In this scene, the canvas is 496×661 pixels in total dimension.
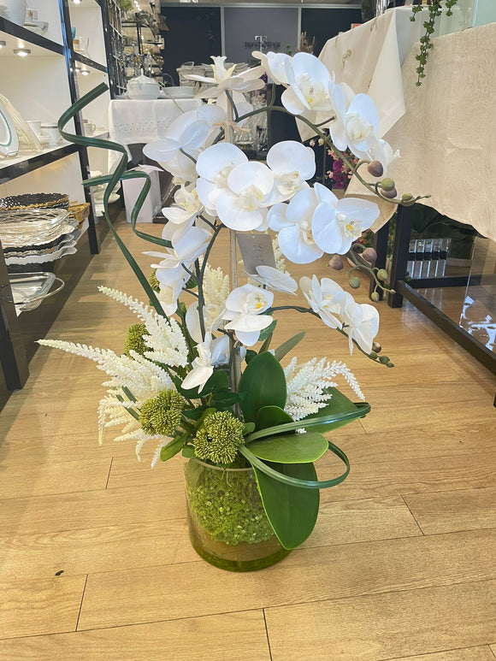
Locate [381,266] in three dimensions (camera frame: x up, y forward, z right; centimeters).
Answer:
(26, 223, 54)

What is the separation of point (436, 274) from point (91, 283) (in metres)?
1.43

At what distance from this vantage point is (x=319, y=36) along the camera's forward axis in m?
7.40

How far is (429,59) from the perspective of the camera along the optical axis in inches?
63.9

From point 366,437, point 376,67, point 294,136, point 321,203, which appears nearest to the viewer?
point 321,203

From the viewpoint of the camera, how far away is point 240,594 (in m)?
0.85

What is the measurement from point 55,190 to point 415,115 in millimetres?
1637

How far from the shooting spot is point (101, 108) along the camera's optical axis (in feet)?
11.3

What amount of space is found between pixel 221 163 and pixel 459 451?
90cm

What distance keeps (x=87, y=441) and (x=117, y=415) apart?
0.47 m

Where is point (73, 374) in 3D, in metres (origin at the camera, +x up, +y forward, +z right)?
(-0.13, 1.57, -0.49)

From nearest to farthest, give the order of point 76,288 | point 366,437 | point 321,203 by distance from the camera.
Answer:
point 321,203
point 366,437
point 76,288

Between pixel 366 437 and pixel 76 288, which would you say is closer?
pixel 366 437

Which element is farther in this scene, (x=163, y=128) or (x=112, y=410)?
(x=163, y=128)

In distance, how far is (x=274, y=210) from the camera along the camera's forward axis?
0.57m

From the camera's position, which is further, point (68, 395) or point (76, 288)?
point (76, 288)

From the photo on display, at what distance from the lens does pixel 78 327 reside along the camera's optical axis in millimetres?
1897

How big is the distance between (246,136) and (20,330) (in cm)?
381

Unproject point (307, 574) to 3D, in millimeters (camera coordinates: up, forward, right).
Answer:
(-393, 893, 96)

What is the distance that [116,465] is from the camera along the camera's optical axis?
3.84 feet

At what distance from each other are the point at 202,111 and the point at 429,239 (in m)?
1.76

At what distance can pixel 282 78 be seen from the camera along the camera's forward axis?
585mm

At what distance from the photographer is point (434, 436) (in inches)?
49.2
